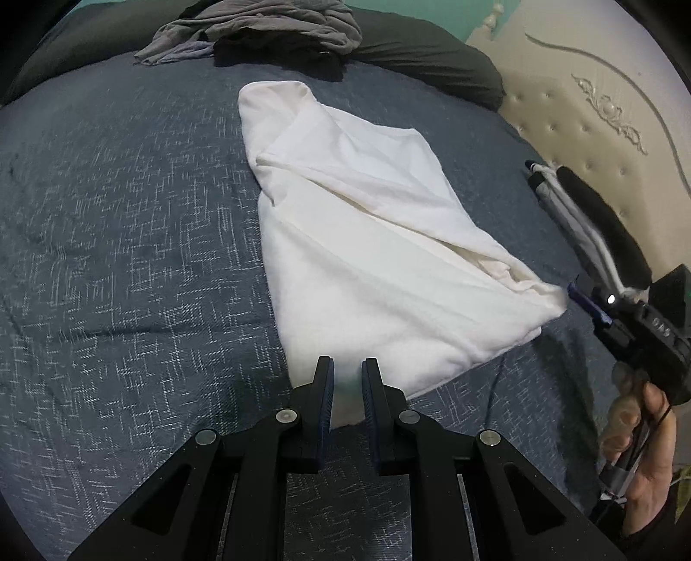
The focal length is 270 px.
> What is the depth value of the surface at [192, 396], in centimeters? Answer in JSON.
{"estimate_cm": 12.1}
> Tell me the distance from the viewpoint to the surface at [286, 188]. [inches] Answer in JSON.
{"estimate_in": 6.6}
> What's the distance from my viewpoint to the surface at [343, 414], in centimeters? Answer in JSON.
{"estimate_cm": 13.4}
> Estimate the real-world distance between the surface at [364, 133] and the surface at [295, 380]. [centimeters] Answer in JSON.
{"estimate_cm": 27.8}
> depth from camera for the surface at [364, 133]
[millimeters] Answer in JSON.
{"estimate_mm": 273}
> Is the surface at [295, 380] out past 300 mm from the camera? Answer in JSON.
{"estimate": false}
